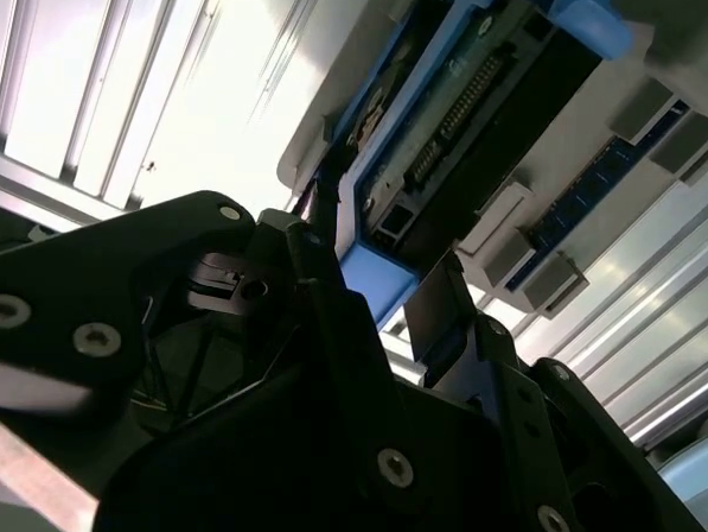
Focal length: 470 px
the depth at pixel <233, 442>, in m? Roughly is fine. Depth: 0.07 metres.
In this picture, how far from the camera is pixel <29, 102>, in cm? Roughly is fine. Its depth is about 25 centimetres.
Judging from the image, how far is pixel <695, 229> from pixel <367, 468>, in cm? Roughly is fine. roughly 34 centimetres
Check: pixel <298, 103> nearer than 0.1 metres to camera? No.
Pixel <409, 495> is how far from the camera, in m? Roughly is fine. 0.06 metres from the camera.
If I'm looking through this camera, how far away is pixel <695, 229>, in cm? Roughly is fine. That's 31 centimetres.
